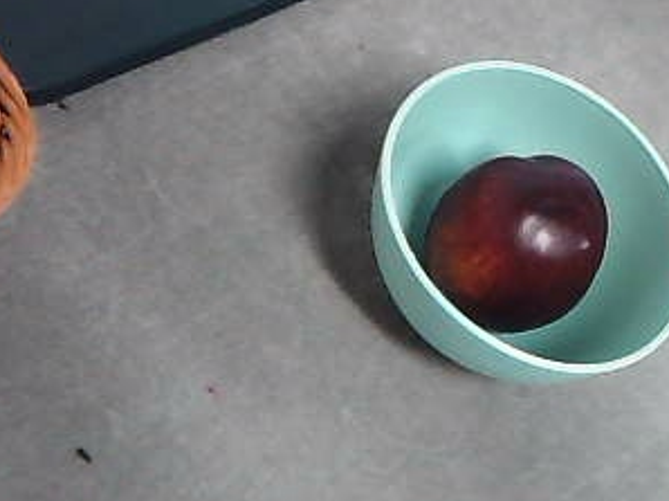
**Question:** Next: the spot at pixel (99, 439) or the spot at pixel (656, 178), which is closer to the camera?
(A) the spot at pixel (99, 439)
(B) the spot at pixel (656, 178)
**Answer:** A

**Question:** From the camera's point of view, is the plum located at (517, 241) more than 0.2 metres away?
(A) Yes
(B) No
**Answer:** A

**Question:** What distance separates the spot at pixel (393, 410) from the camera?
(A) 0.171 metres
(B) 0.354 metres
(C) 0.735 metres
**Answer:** B

